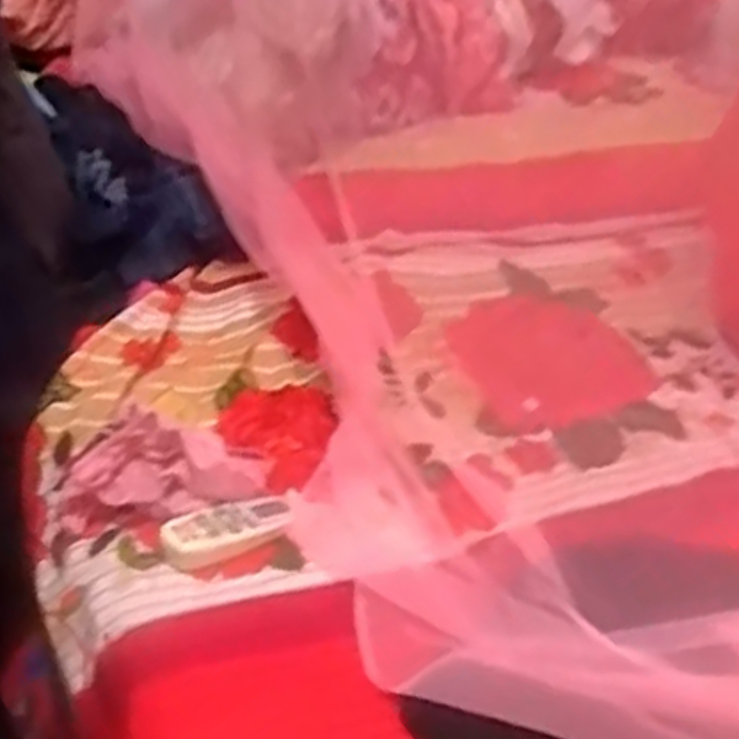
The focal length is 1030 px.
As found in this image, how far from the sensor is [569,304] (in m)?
1.089

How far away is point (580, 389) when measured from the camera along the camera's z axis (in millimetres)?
949

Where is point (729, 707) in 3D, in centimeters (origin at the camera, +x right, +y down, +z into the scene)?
(20.2, 19.3, 59.3)

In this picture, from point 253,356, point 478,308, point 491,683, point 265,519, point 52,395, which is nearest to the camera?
point 491,683

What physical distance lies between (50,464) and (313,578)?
0.747ft

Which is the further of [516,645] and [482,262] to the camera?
[482,262]

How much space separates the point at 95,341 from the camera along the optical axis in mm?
879

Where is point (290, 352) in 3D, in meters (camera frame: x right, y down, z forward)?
(-0.072, -0.013, 0.940)

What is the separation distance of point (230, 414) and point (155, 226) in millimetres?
259

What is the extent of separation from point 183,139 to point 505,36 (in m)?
0.683

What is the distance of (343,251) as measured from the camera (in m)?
1.054

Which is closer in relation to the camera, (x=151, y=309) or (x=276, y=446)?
(x=276, y=446)

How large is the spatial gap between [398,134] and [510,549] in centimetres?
83.1

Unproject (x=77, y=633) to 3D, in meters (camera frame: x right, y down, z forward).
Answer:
(-0.202, 0.182, 0.681)

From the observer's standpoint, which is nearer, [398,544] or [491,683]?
[491,683]

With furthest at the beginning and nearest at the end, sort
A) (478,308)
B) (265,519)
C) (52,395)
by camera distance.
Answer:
(478,308), (52,395), (265,519)

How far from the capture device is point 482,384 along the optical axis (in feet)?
3.052

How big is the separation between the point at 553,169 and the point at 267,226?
1.912ft

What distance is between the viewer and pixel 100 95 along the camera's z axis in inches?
45.98

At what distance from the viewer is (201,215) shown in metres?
1.033

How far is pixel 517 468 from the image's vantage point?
0.836m

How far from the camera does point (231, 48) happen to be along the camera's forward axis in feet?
3.719

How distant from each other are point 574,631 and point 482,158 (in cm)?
95.0
